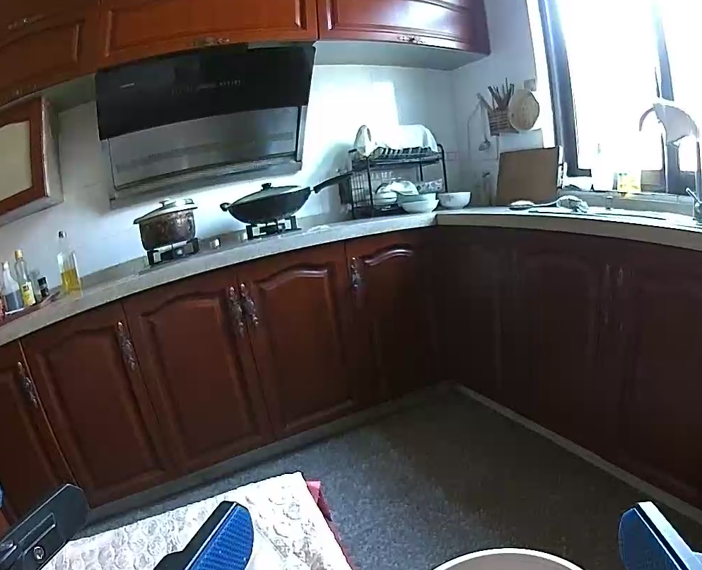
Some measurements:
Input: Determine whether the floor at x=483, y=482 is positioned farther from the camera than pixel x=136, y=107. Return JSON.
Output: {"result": false}
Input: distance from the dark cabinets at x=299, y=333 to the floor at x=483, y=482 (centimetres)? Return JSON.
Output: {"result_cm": 83}
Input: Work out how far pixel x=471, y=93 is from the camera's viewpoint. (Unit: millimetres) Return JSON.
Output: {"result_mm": 2214}
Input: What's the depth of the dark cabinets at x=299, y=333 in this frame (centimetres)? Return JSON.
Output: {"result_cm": 158}
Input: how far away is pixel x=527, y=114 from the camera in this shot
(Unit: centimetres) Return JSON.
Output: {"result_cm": 186}
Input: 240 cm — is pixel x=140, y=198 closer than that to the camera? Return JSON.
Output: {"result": true}
